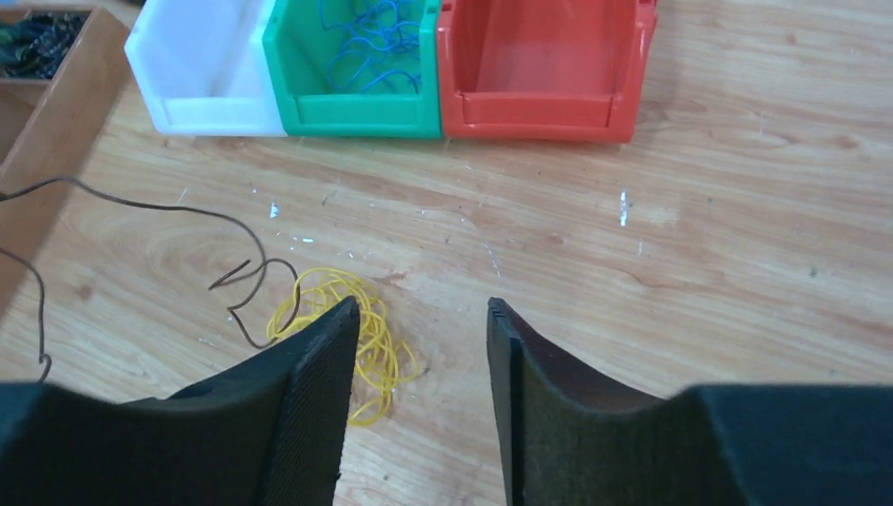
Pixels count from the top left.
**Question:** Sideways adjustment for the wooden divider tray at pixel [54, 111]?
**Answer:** 334 mm left

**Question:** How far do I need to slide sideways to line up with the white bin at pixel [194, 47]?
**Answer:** 206 mm left

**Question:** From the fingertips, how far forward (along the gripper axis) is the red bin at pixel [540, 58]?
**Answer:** 250 mm

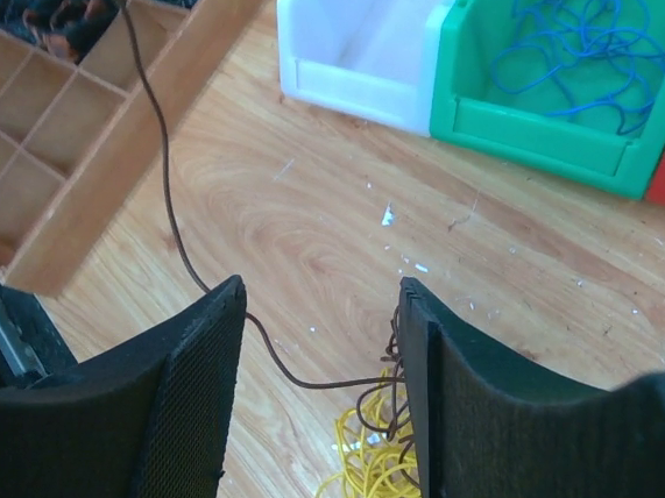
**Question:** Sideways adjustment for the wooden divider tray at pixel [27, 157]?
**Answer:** 262 mm left

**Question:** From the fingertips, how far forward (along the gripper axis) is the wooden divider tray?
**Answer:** 232 mm

